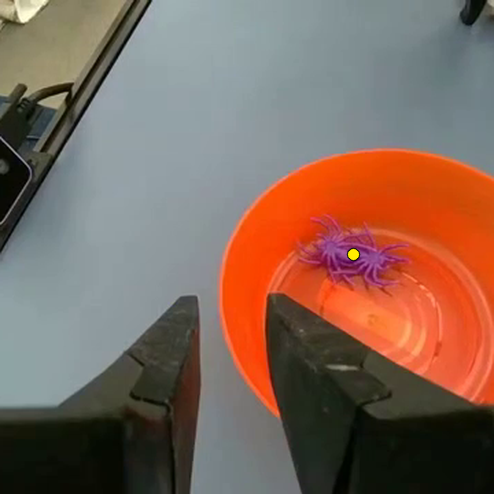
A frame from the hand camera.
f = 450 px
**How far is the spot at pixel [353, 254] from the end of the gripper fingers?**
11.3 centimetres

